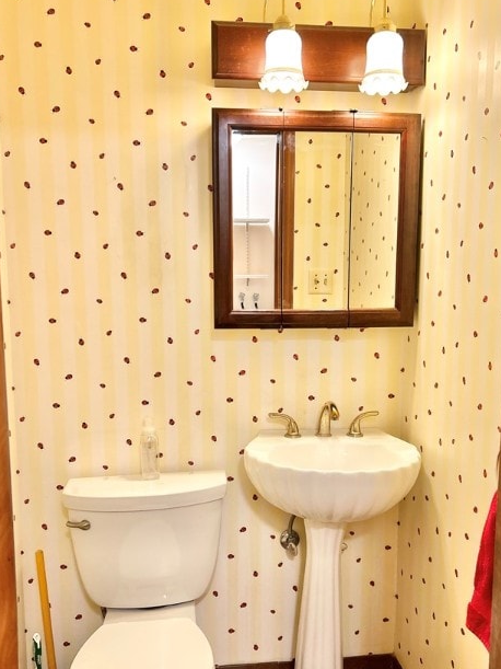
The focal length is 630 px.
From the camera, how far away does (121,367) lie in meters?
2.03

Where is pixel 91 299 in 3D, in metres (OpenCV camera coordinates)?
(-0.50, -0.11, 2.00)

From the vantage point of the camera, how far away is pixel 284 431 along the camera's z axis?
209cm

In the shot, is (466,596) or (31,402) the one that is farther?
(31,402)

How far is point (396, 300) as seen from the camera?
2.00m

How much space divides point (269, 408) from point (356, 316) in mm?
422

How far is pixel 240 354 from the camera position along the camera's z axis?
2.06 metres

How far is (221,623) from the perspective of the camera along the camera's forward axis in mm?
2150

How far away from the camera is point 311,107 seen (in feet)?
6.61

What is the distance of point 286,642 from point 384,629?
36 cm

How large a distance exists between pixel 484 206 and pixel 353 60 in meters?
0.66

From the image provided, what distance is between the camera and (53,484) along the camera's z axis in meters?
2.03

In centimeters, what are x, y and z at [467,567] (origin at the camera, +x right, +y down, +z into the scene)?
(58, 62, 163)

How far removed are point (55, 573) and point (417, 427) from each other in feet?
4.20

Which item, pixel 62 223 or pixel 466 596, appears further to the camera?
pixel 62 223

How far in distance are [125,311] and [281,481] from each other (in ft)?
2.41

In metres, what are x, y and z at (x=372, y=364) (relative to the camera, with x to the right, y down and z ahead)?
(0.42, 0.10, 2.12)

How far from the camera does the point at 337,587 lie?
197 cm

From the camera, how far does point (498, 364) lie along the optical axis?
1467 mm

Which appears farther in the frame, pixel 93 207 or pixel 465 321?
pixel 93 207

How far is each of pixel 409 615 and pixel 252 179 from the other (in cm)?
153
